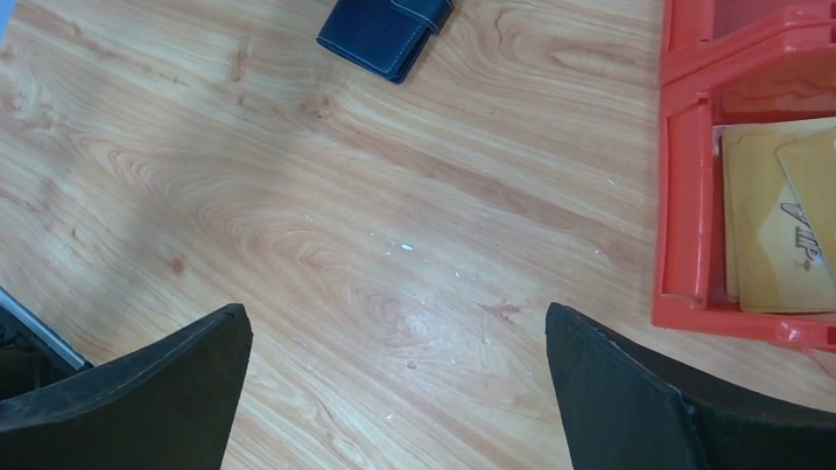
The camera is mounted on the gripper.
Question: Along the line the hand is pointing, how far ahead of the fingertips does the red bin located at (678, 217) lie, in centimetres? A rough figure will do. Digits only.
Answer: 9

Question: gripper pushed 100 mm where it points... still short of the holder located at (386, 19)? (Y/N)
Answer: Y

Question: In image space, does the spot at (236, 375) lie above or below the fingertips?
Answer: below

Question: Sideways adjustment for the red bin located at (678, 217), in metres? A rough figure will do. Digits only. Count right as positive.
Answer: 0.14

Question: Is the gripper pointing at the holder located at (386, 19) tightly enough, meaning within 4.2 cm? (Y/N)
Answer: Y

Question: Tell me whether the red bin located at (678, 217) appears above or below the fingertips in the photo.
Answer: above

